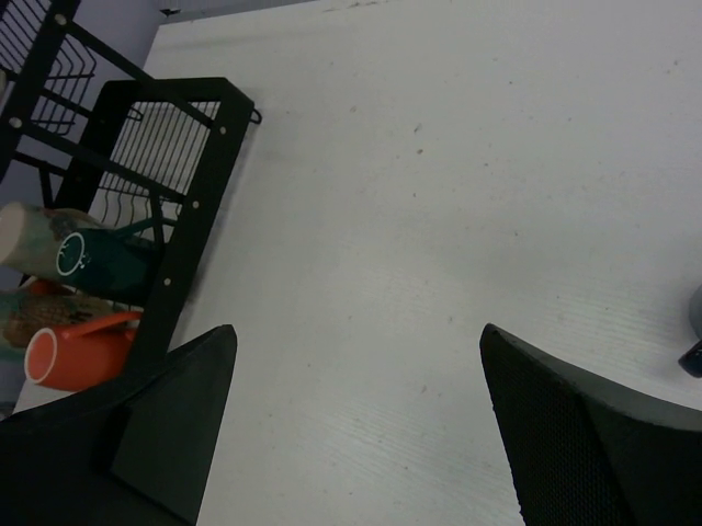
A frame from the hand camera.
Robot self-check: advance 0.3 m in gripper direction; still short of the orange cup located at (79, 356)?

nope

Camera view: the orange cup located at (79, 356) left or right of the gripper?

left

